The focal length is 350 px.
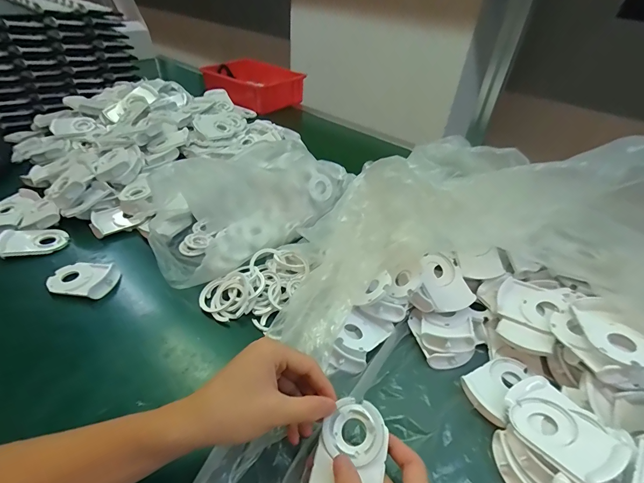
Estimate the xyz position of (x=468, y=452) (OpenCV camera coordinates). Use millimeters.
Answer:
(140, 201, 331)

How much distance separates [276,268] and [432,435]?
272 mm

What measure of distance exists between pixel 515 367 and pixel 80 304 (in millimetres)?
540

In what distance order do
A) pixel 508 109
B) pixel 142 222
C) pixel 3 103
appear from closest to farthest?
pixel 142 222 → pixel 3 103 → pixel 508 109

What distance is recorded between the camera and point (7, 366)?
36.6 centimetres

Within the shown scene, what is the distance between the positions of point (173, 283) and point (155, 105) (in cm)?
52.0

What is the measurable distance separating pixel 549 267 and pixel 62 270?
64.9cm

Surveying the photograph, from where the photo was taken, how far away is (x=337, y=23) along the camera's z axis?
58.88 inches

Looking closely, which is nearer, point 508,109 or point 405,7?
point 508,109

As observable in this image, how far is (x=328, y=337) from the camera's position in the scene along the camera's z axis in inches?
14.29

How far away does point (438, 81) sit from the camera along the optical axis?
6.229 ft

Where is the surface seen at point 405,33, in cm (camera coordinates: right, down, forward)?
(40.3, -99.9, 167.7)

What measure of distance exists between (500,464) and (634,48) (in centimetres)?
152.7

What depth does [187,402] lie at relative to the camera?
0.260 meters

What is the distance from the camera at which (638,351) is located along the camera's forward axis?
334mm

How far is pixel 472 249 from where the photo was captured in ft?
1.554

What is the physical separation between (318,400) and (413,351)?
0.172 metres

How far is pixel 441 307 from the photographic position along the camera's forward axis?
423 millimetres

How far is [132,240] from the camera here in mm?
549

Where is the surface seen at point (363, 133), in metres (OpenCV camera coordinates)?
(0.155, -0.398, 1.285)

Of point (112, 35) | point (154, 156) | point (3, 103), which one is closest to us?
point (154, 156)

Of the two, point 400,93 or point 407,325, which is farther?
point 400,93

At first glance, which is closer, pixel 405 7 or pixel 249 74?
pixel 249 74
